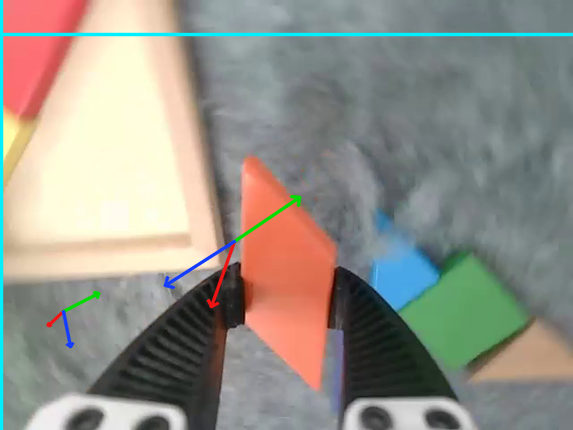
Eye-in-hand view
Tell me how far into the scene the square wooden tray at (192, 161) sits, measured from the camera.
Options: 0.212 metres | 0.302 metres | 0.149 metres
0.149 metres
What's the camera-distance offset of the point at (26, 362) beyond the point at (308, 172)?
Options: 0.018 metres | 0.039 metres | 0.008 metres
0.039 metres
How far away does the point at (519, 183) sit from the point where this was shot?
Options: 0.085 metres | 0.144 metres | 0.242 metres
0.144 metres
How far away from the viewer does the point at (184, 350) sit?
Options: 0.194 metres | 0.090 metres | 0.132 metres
0.090 metres
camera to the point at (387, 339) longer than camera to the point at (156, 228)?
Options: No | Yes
No
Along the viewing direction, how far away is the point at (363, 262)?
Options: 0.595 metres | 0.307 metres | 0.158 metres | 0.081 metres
0.158 metres
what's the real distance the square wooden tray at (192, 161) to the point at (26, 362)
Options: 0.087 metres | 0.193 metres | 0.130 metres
0.130 metres
